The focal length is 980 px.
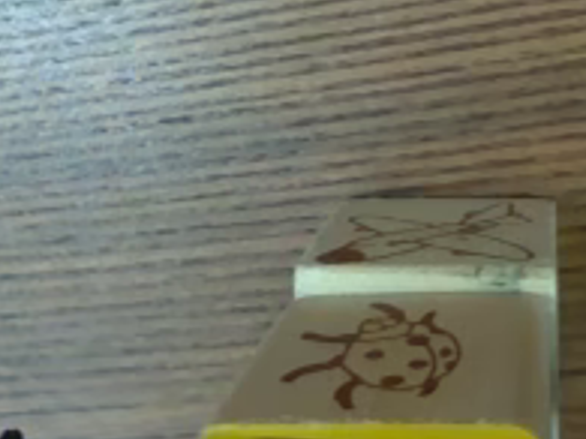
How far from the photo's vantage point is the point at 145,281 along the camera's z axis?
15.5 cm

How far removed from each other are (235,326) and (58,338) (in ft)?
0.097

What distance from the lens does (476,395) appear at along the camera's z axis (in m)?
0.085

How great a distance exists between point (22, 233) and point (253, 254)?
1.46 inches

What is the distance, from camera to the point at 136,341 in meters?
0.158

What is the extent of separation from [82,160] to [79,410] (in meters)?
0.041

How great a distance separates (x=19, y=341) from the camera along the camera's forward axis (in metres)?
0.164

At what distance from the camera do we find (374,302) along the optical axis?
107 mm

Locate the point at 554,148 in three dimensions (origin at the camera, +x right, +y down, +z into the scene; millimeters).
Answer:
(37, -10, 133)

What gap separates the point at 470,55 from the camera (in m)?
0.132

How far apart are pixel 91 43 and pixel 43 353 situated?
5.1 cm

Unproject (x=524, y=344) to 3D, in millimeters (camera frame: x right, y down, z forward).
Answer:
(23, 12, 94)

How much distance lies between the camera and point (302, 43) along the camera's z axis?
0.138m

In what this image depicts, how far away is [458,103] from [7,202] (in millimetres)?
72

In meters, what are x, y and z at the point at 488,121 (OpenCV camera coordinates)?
(0.028, -0.014, 0.134)

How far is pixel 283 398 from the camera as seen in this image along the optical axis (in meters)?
0.089

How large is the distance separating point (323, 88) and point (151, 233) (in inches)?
1.39

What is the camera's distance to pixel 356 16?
13.5 centimetres
